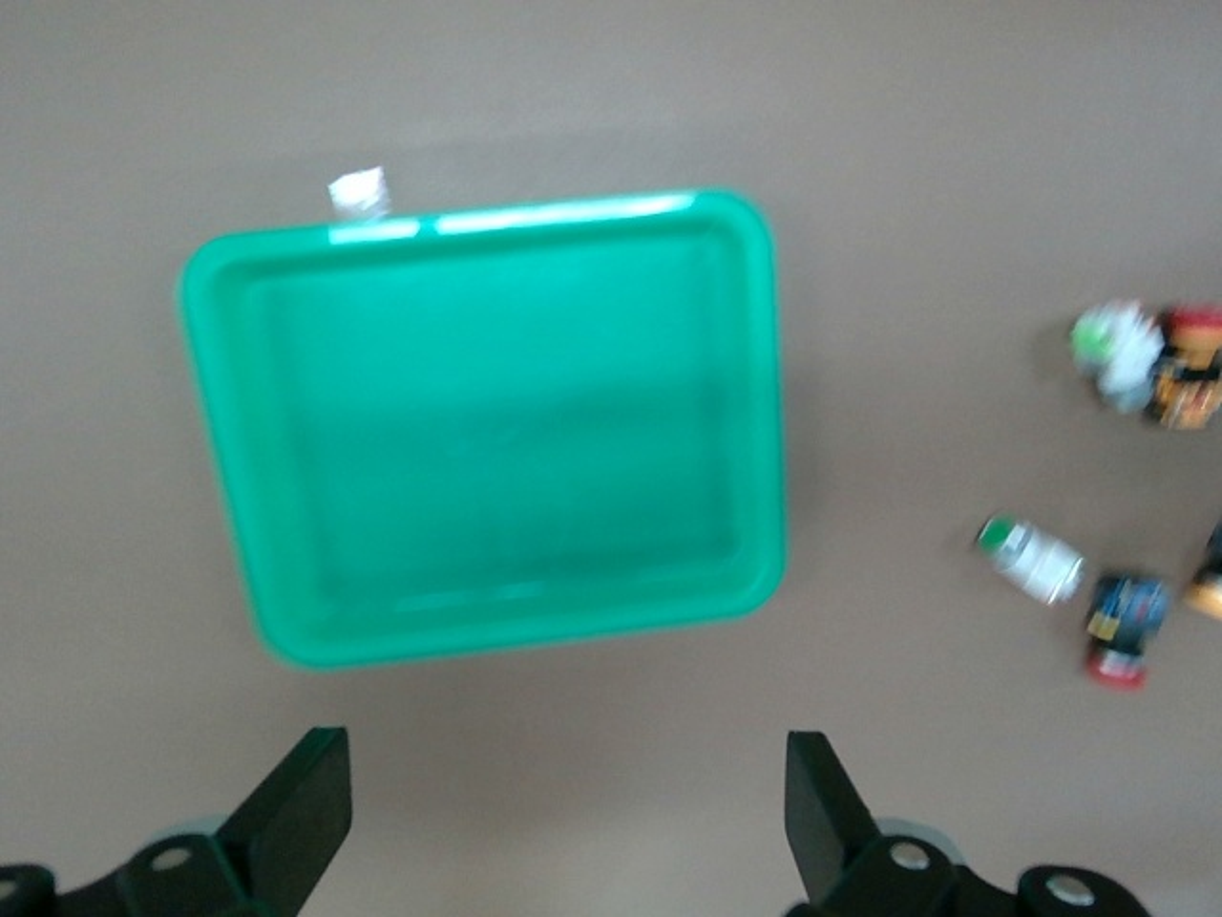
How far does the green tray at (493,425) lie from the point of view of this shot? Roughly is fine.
It's roughly 46 centimeters from the lens.
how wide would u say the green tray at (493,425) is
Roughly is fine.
Probably around 33 centimeters.
